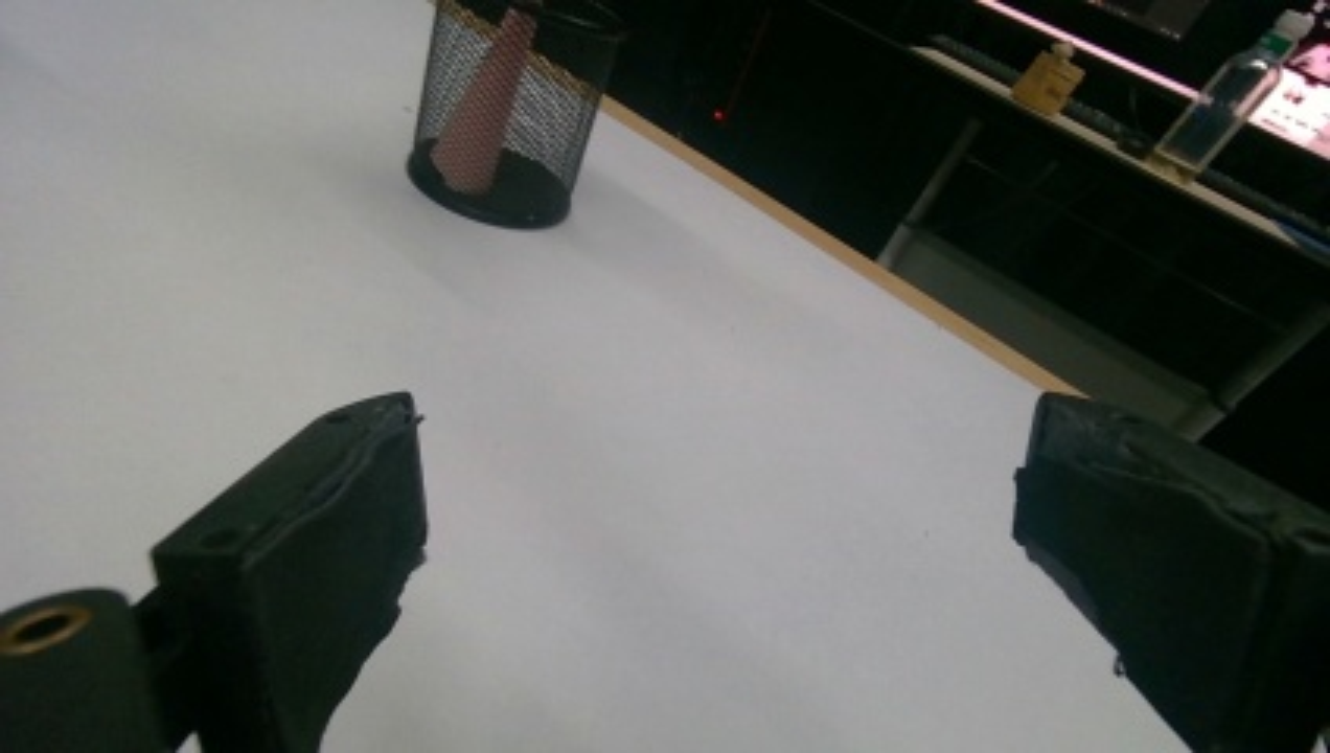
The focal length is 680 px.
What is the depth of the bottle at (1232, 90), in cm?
103.4
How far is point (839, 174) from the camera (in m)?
1.710
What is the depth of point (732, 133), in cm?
205.0
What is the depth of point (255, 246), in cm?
24.7
